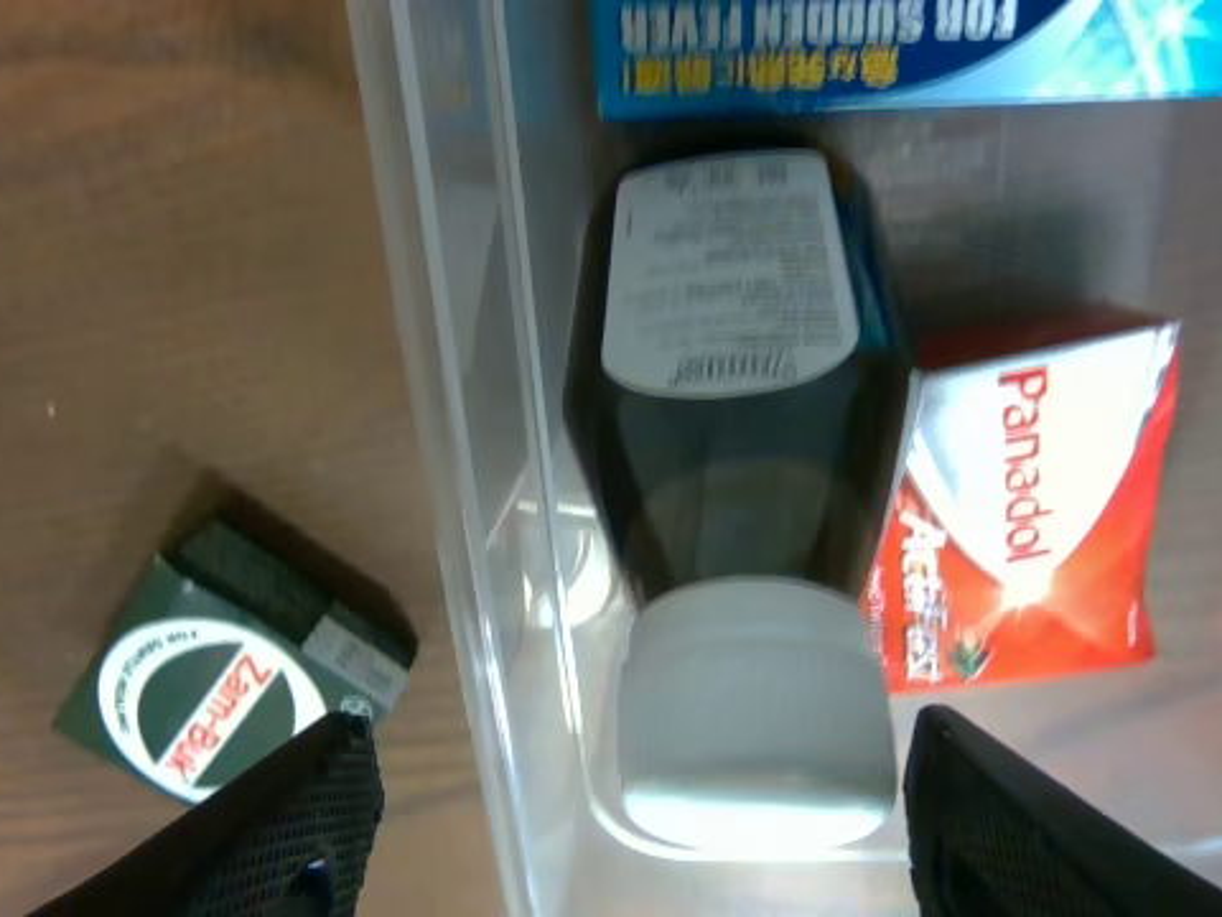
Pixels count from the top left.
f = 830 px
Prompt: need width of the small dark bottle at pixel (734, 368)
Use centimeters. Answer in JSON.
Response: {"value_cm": 3.8}

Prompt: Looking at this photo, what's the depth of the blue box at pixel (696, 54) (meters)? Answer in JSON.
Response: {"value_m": 0.130}

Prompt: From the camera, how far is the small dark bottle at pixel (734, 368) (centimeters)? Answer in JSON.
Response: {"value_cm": 11.0}

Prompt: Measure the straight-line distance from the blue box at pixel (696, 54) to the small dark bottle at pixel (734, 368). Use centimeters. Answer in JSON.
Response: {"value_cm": 5.5}

